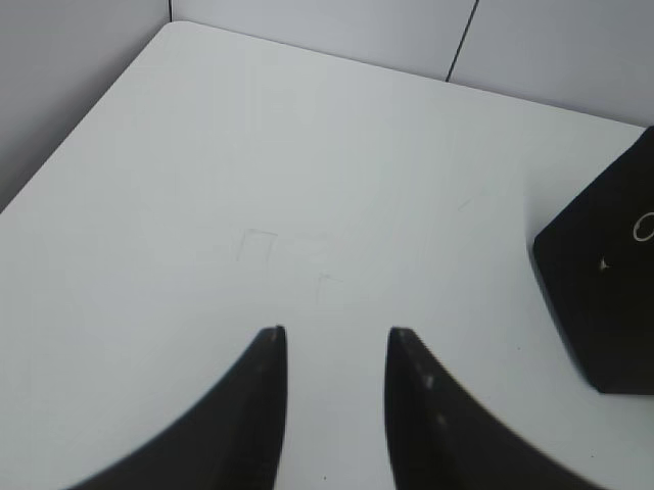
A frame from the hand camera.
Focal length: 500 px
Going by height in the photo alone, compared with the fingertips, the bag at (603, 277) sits higher.
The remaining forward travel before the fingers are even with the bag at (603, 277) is 240 mm.
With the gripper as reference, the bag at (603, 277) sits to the right.
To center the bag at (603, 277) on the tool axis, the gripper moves 199 mm right and 91 mm down.
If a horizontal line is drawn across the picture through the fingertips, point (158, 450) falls below it.
